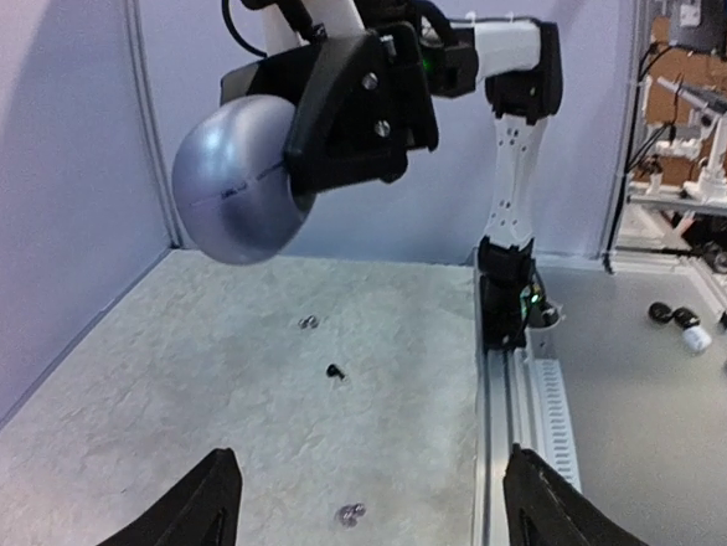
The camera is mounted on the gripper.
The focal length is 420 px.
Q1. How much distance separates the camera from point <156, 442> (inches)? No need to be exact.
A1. Depth: 19 inches.

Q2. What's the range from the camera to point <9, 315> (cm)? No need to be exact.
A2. Somewhere near 54 centimetres.

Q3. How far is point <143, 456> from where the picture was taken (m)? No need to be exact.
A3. 0.47 metres.

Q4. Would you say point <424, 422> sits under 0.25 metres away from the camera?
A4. nope

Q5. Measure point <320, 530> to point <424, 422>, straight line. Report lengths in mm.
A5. My estimate is 194 millimetres.

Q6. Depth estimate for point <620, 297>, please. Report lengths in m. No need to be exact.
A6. About 0.70 metres.

